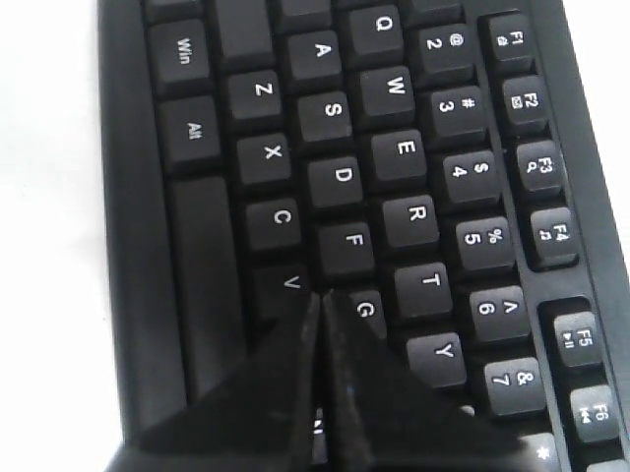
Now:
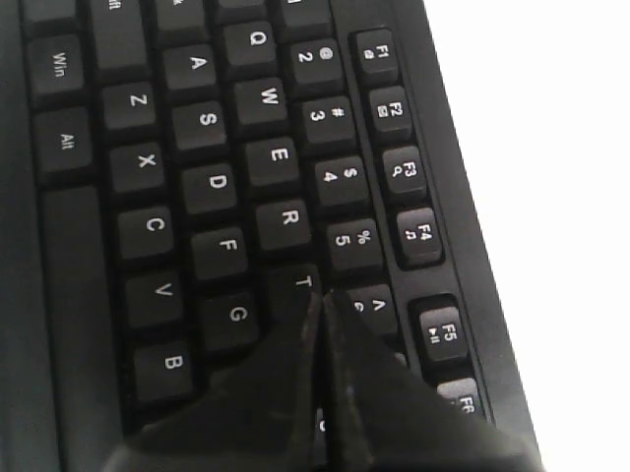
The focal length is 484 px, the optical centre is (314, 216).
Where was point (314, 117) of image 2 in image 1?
[443, 108]
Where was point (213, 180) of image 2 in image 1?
[338, 173]
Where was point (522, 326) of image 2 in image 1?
out of view
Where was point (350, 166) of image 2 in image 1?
[481, 161]
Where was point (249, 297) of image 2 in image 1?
[376, 293]
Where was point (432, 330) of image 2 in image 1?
[567, 335]
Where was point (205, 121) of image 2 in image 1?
[330, 112]
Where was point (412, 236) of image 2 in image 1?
[547, 236]
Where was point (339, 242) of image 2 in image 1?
[468, 240]
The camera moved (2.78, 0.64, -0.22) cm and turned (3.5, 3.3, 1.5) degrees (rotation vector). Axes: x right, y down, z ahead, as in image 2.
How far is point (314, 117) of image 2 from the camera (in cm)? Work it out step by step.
Match in image 1: (443, 108)
Lens distortion: small
Without the rotation = (443, 108) rotated by (-3.5, -3.3, -1.5) degrees = (410, 137)
Disparity in x = 410 − 314 = 96 px
Pixels from centre = 410 − 314 = 96 px
Depth = (focal length × move right − pixels from centre × move ahead) / disparity = (484 × 2.78 − 96 × (-0.22)) / 96 = (1345.52 − (-21.12)) / 96 = 1366.64 / 96 = 14.2 cm
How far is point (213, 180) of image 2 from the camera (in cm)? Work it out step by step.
Match in image 1: (338, 173)
Lens distortion: small
Without the rotation = (338, 173) rotated by (-3.5, -3.3, -1.5) degrees = (309, 202)
Disparity in x = 309 − 213 = 96 px
Pixels from centre = 309 − 314 = -5 px
Depth = (focal length × move right − pixels from centre × move ahead) / disparity = (484 × 2.78 − (-5) × (-0.22)) / 96 = (1345.52 − 1.1) / 96 = 1344.42 / 96 = 14.0 cm
